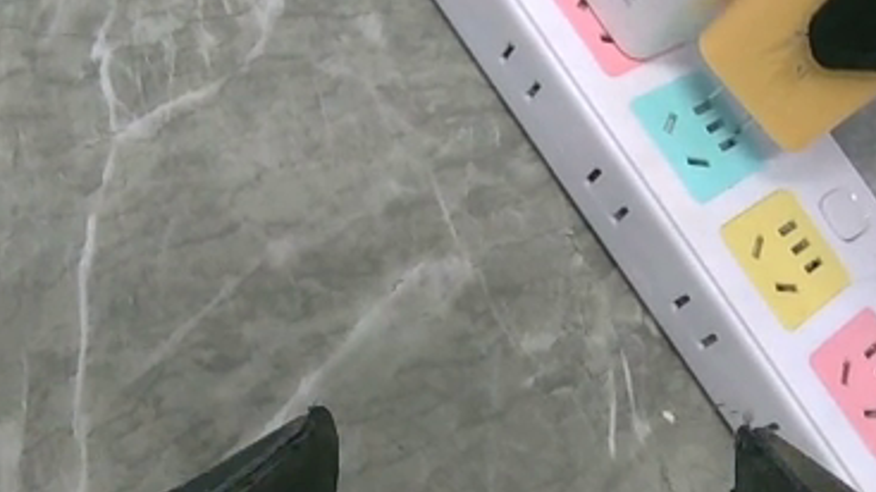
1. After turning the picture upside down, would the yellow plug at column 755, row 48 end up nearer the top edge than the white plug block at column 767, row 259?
no
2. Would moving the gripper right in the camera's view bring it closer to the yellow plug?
yes
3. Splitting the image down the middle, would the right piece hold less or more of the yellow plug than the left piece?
more
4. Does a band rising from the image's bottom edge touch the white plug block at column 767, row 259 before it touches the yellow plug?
yes
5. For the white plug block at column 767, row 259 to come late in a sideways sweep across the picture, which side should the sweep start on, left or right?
left
